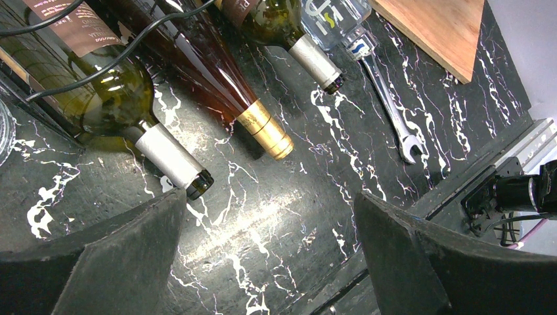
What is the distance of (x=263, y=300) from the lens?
313mm

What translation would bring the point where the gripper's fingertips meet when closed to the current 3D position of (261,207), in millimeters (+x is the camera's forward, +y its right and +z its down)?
(177, -11, 37)

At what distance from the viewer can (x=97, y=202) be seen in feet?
0.851

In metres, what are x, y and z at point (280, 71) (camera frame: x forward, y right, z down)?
(0.361, 0.009, -0.113)

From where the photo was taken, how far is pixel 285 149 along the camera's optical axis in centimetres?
29.3

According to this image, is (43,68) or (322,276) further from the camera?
(322,276)

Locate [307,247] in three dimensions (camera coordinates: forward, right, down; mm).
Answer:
(344, 42, 105)

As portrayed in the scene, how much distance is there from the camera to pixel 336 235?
364mm

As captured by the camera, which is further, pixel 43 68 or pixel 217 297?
pixel 217 297

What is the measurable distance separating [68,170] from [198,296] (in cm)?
17.1

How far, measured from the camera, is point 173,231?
0.132 meters

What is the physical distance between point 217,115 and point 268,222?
13.5 centimetres

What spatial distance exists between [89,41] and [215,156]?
15.3 cm

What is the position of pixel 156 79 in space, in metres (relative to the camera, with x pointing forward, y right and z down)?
(0.297, -0.123, -0.085)

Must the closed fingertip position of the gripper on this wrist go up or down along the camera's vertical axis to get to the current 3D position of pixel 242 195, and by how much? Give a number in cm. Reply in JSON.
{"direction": "down", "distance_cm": 2.1}

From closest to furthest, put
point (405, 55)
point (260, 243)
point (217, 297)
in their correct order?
point (217, 297) → point (260, 243) → point (405, 55)

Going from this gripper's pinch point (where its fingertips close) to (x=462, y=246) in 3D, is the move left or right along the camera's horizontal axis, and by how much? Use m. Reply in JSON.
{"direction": "right", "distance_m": 0.051}

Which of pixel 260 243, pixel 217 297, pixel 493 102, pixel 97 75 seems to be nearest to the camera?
pixel 97 75

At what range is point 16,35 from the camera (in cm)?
19.1

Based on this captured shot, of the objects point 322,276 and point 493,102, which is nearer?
point 322,276

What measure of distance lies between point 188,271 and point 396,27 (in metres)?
0.475

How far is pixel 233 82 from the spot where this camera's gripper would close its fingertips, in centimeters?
16.0

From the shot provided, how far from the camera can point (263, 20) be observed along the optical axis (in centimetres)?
28.8

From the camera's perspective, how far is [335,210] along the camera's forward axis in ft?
1.209

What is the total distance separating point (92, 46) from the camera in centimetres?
20.1

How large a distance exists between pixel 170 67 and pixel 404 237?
0.952 ft

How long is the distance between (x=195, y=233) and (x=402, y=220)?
0.238m
